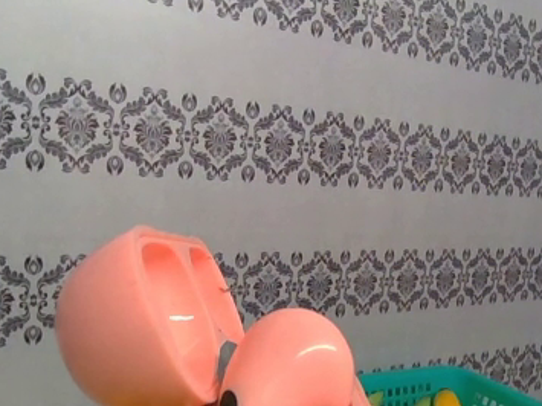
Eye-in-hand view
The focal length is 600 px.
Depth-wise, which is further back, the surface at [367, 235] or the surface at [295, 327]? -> the surface at [367, 235]
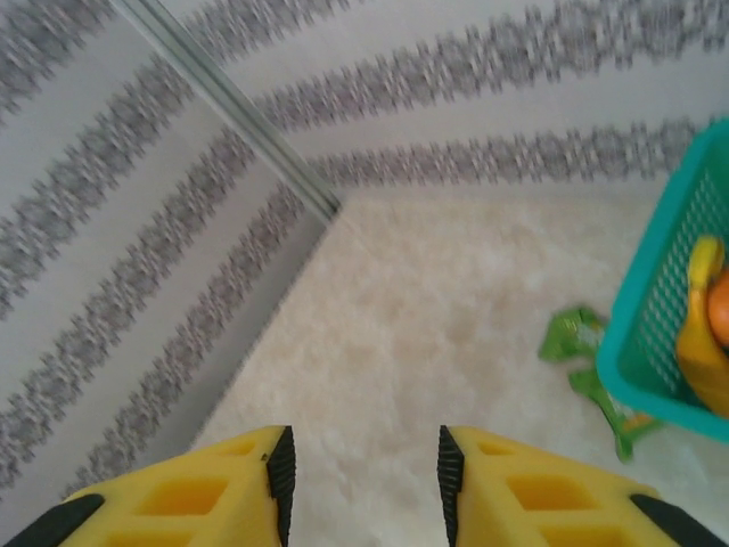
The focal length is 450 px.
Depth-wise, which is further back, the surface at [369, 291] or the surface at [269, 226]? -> the surface at [269, 226]
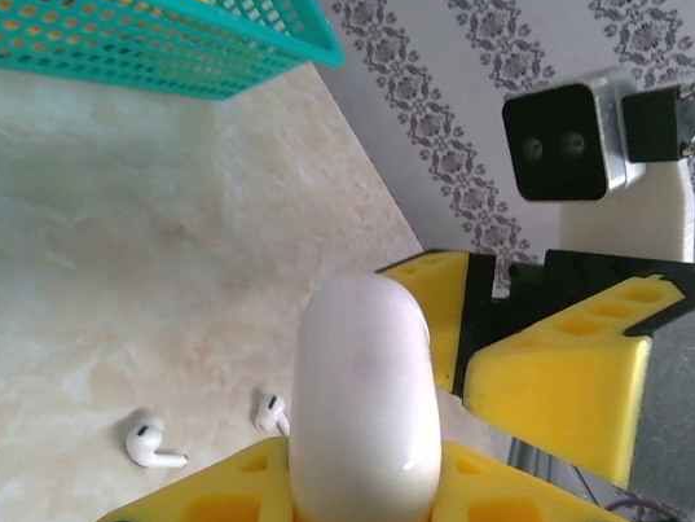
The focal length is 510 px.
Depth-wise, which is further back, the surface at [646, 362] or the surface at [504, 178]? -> the surface at [504, 178]
